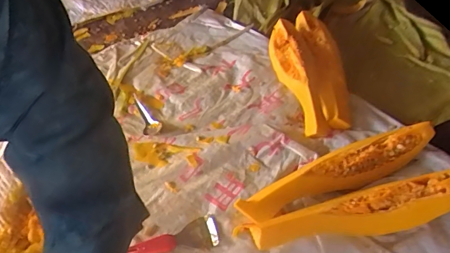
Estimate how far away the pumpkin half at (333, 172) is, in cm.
65.3
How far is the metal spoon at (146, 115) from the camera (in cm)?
86.8
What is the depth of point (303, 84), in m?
0.799
